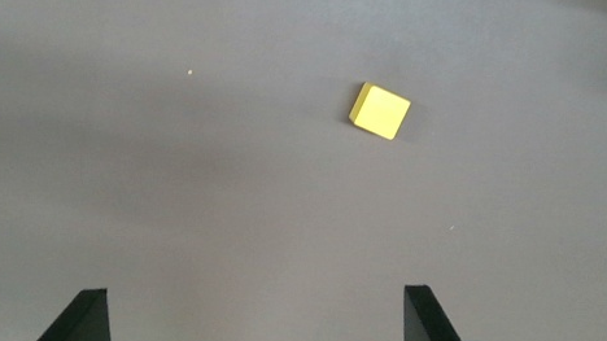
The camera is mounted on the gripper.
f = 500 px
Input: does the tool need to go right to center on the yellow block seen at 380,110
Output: yes
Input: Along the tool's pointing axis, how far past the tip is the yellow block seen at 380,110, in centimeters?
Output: 42.7 cm forward.
